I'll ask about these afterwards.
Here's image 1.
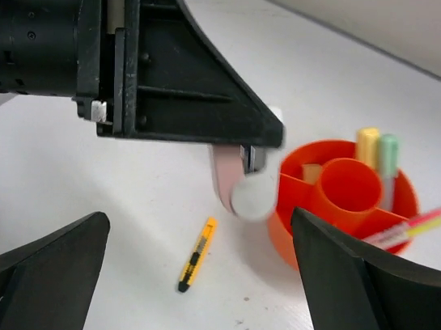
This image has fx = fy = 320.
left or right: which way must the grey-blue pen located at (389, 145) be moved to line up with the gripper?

Left

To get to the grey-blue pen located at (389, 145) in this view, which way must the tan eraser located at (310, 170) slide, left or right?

Right

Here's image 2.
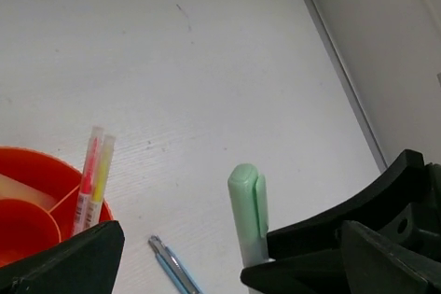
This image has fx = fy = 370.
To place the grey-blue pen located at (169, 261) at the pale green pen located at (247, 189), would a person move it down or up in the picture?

Up

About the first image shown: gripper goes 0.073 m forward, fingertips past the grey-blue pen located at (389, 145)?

No

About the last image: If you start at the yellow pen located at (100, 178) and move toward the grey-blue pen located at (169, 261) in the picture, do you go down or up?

Down

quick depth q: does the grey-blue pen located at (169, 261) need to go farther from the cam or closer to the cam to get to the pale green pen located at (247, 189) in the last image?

Closer

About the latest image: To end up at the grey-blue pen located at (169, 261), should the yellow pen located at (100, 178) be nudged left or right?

Right

